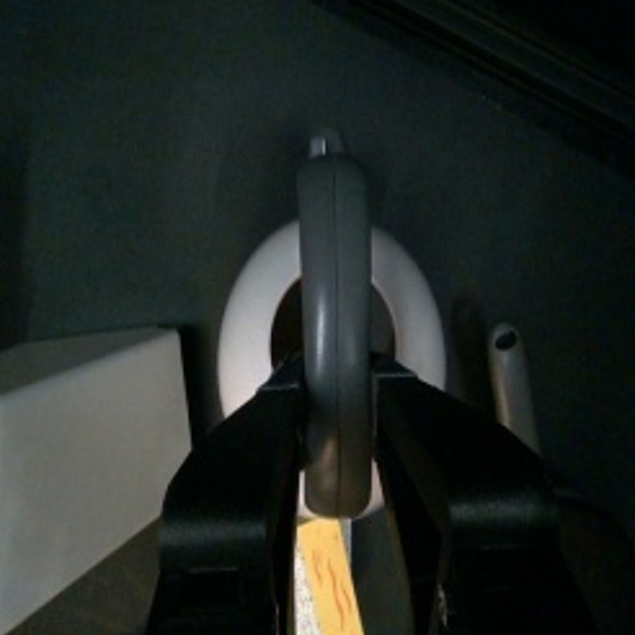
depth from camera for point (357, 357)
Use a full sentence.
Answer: Point (357, 357) is at a depth of 0.119 m.
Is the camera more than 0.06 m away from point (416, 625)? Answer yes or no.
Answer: Yes.
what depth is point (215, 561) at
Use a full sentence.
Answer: The distance between the camera and point (215, 561) comes out to 0.070 m.
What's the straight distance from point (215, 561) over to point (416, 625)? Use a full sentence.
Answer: Taking depth into account, point (215, 561) and point (416, 625) are 0.059 m apart.
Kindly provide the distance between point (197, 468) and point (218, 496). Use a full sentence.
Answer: distance from point (197, 468) to point (218, 496) is roughly 0.009 m
